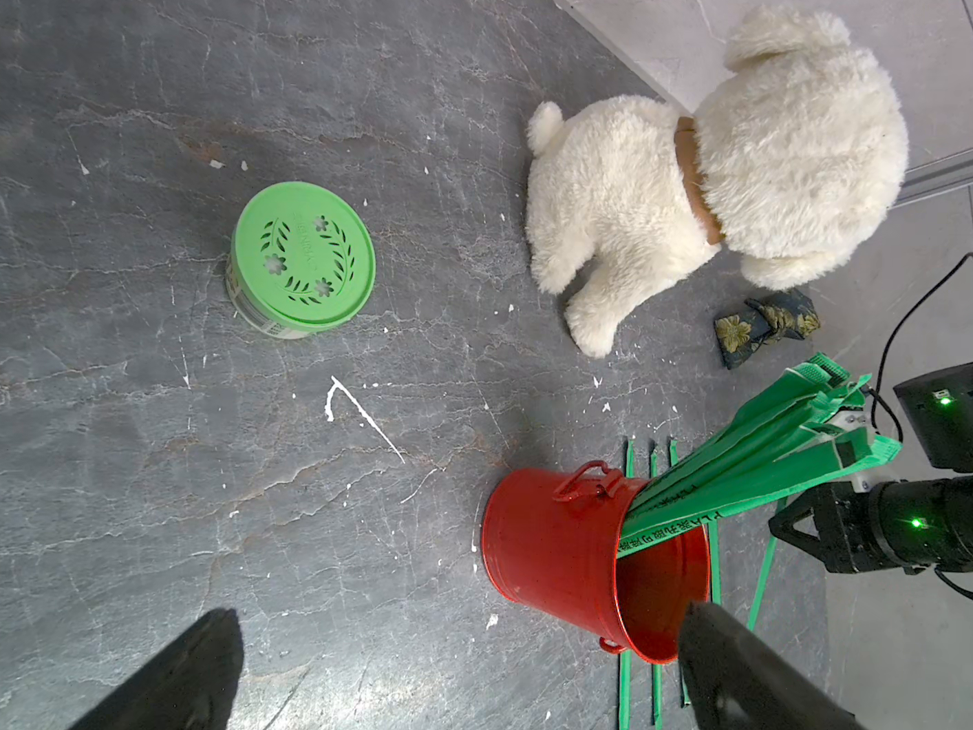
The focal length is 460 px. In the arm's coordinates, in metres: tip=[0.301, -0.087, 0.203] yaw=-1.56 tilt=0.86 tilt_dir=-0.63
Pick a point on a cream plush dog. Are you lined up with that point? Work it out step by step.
Cream plush dog: pixel (791, 146)
Spot straight below the gripper: (261, 535)
Error right in the image ≈ 0.227 m
Error up in the image ≈ 0.200 m
Image right, in the arm's axes = (cos(yaw), sin(yaw)) = (cos(-1.56), sin(-1.56)) = (0.011, -1.000)
Image up, in the arm's axes = (-sin(yaw), cos(yaw)) = (1.000, 0.011)
Move = error right × image right + error up × image up = 0.227 × (0.011, -1.000) + 0.200 × (1.000, 0.011) = (0.202, -0.225) m
Target = tip + move = (0.301, -0.087) + (0.202, -0.225) = (0.503, -0.312) m
Length of the move = √(0.202² + (-0.225)²) = 0.302 m
Lined up (within 0.02 m)? 0.302 ≥ 0.02, so no
